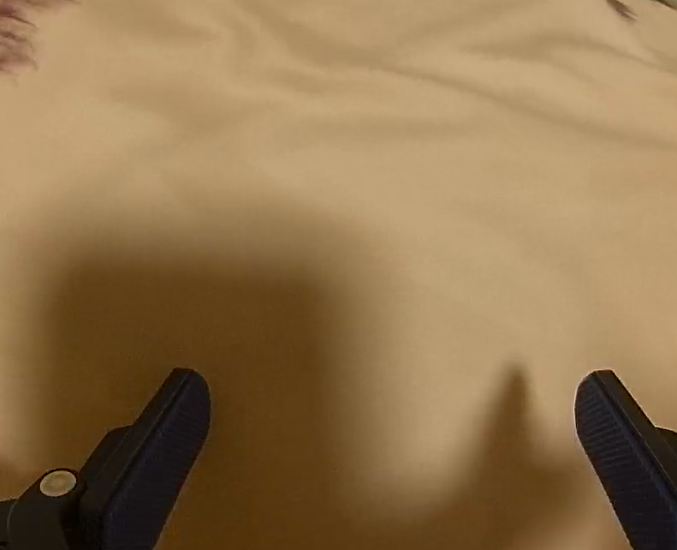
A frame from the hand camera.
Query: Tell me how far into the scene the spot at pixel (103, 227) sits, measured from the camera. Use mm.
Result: Roughly 122 millimetres from the viewpoint.
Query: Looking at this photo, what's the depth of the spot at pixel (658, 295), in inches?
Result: The depth is 6.5 inches.
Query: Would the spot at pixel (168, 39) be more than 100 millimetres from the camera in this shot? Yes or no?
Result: Yes.
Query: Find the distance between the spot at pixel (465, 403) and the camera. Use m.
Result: Roughly 0.134 metres from the viewpoint.
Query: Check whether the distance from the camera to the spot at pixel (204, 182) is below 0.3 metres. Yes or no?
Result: Yes.
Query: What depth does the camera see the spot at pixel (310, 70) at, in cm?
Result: The spot at pixel (310, 70) sits about 15.2 centimetres away.
